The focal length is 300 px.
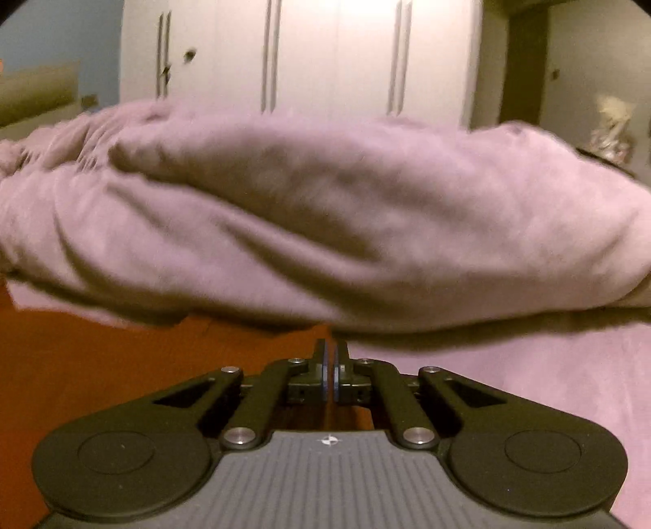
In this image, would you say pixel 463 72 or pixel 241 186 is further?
pixel 463 72

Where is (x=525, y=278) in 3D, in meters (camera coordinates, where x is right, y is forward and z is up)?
(0.152, 0.200, -0.002)

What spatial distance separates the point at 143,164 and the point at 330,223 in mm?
215

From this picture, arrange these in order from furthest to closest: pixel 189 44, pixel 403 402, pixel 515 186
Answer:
1. pixel 189 44
2. pixel 515 186
3. pixel 403 402

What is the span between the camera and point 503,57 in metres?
2.433

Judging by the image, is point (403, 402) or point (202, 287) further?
point (202, 287)

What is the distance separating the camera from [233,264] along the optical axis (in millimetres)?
221

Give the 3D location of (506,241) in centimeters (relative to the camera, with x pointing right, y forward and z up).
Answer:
(12.9, 19.3, 2.4)

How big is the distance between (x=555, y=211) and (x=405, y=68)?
181.5 centimetres

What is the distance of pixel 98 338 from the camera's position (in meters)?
0.169

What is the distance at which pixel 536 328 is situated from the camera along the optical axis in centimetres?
23.0

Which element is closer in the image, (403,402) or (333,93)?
(403,402)

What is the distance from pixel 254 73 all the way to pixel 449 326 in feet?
6.490

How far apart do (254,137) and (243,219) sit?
6.5cm

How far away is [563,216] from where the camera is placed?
0.195 m

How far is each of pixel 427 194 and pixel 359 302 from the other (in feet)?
0.294

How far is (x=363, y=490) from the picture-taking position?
4.2 cm

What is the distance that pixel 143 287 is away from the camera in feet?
0.709

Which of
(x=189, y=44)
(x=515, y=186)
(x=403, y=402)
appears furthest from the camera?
(x=189, y=44)

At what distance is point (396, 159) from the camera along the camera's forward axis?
197 mm

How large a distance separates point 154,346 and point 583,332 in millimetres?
395

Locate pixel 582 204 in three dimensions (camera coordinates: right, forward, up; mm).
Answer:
(231, 200, 65)

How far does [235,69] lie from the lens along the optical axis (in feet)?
5.116
